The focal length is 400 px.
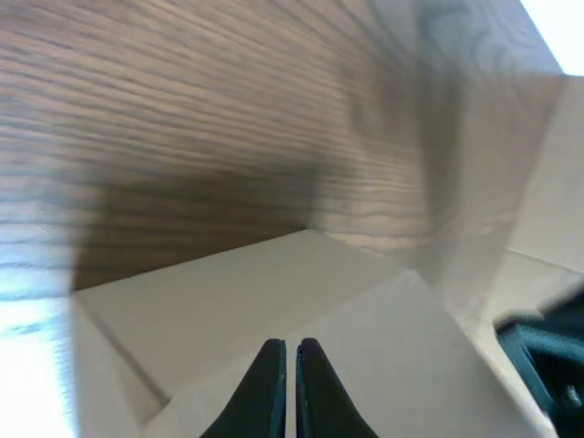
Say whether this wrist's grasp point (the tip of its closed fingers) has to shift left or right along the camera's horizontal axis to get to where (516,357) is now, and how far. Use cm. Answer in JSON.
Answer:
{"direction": "right", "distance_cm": 13.4}

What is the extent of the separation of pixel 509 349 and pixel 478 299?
0.751 metres

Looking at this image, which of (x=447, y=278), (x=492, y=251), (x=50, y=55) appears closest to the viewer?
(x=50, y=55)

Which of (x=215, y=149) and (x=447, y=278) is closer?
(x=215, y=149)

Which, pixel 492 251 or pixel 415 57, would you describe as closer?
pixel 415 57

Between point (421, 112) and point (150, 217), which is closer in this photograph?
point (150, 217)

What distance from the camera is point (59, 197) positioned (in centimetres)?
18.7

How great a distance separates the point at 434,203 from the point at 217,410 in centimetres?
45.6

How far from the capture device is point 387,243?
0.470 m

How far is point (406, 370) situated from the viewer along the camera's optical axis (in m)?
0.219

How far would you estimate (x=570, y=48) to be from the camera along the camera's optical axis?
27.59 inches

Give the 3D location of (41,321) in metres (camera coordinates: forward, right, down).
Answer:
(0.199, -0.128, 0.053)

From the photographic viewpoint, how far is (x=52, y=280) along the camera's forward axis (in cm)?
19.7

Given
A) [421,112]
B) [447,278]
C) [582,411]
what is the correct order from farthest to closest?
[447,278], [421,112], [582,411]

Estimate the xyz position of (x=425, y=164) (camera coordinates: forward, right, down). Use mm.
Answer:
(478, 161, -65)

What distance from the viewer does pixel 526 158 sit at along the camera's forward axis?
821 millimetres

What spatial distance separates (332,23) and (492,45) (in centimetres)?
33.5

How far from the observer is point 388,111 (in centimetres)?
37.9

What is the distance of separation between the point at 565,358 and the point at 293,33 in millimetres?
261

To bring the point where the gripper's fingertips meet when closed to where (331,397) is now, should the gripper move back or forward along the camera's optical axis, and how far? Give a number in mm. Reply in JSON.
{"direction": "back", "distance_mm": 30}

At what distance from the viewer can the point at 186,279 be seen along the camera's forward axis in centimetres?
23.1

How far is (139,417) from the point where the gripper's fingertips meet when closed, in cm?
8.6

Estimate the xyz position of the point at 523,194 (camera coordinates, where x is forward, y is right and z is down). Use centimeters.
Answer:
(89.9, 52.8, -5.7)

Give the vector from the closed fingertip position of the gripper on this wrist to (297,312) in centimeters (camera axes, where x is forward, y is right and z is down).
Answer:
(11.1, 0.5, 1.5)

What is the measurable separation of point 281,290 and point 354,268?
0.063 metres

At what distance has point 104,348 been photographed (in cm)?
17.0

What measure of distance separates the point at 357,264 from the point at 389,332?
6.0cm
